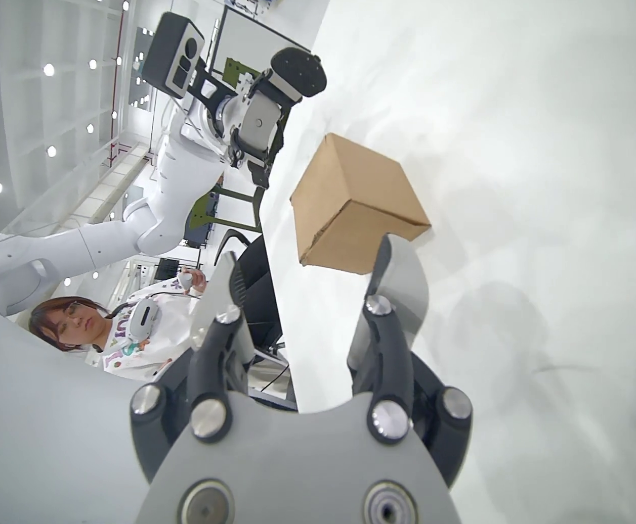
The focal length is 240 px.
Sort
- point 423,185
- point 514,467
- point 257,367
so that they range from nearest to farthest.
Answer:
1. point 514,467
2. point 423,185
3. point 257,367

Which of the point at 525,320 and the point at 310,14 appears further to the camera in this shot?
the point at 310,14

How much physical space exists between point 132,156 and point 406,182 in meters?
7.041

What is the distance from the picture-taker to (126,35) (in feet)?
13.685

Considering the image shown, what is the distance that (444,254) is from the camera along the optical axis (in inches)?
6.99

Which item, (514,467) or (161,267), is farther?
(161,267)

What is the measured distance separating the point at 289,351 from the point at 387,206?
316 millimetres

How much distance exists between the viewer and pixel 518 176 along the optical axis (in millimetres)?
138

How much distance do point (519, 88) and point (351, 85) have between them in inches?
9.89

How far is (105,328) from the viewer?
2.687ft

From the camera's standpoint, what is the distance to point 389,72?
25.6 cm

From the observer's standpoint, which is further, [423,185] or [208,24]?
[208,24]

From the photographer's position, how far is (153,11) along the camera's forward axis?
3957mm

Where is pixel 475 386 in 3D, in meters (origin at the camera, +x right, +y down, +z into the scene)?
(0.097, 0.077, 0.148)

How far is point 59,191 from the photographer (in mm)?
4120

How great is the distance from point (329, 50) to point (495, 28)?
345 millimetres

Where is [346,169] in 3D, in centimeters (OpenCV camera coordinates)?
(2.2, -7.1, 17.8)

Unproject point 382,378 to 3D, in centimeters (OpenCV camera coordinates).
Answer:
(1.8, 3.2, 6.7)

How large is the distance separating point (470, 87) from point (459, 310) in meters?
0.168

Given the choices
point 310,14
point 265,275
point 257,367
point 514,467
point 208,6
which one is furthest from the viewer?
point 208,6

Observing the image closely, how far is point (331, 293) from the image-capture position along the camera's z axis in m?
0.315

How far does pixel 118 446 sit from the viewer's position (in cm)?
32.3

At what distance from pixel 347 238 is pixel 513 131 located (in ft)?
0.426
